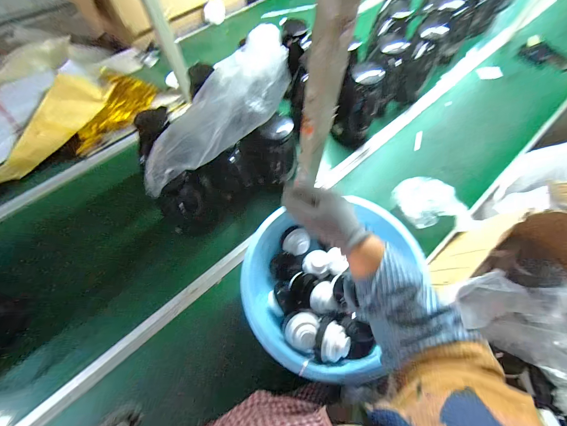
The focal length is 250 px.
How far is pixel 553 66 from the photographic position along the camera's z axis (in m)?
0.998

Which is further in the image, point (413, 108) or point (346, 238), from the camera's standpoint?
point (413, 108)

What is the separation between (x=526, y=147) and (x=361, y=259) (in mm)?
889

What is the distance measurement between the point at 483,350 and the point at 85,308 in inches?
31.83

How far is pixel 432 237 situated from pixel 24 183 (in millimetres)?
1194

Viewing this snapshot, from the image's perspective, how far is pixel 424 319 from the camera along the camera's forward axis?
0.302m

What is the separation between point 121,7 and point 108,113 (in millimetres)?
420

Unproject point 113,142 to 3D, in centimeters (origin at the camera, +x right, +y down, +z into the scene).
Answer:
(-54.6, -22.7, 79.5)

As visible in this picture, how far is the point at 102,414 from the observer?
19.96 inches

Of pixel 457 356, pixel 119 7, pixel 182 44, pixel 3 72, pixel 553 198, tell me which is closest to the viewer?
pixel 457 356

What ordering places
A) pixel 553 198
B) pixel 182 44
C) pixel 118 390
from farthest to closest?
pixel 182 44
pixel 553 198
pixel 118 390

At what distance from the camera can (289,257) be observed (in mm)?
621

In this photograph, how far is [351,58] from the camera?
73.6 cm

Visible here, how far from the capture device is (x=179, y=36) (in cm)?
100.7

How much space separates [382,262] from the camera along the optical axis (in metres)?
0.324

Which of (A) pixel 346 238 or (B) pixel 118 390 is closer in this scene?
(A) pixel 346 238

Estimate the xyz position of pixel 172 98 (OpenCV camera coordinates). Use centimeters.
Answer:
(-38.1, -39.5, 85.2)

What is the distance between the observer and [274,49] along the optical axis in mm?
395

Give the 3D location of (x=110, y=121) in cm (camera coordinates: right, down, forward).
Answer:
(-52.0, -27.6, 74.3)

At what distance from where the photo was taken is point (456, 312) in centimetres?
32.3

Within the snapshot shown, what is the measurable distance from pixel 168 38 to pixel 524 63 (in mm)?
1371

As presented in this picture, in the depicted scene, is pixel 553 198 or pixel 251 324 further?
pixel 553 198

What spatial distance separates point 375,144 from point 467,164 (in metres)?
0.306
